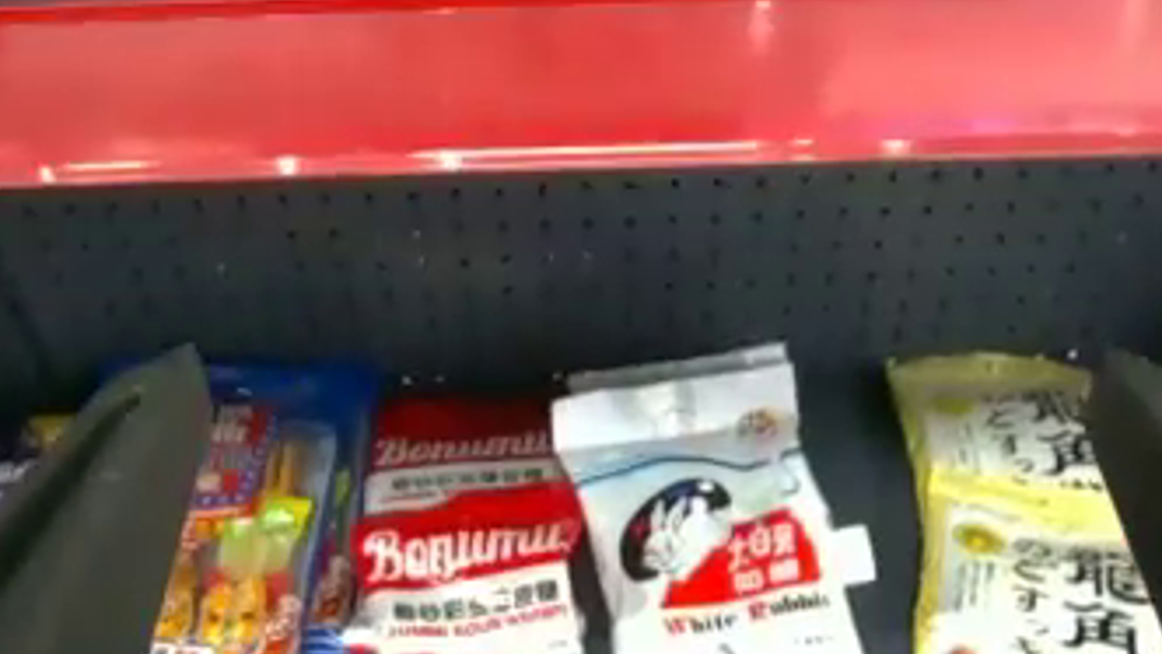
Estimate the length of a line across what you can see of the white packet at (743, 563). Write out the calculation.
Actual span ≈ 14.3 cm
Edges: (607, 592), (857, 540)
Span in the image = √((857 − 607)² + (592 − 540)²) = 255 px
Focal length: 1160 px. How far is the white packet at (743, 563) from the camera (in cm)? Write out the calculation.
Depth = focal length × actual span / span in the image = 1160 × 14.3 / 255 = 65.1 cm
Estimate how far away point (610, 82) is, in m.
0.258
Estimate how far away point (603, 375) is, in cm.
70.6
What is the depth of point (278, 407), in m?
0.692
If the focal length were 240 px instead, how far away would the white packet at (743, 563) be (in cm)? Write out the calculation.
Depth = focal length × actual span / span in the image = 240 × 14.3 / 255 = 13.5 cm
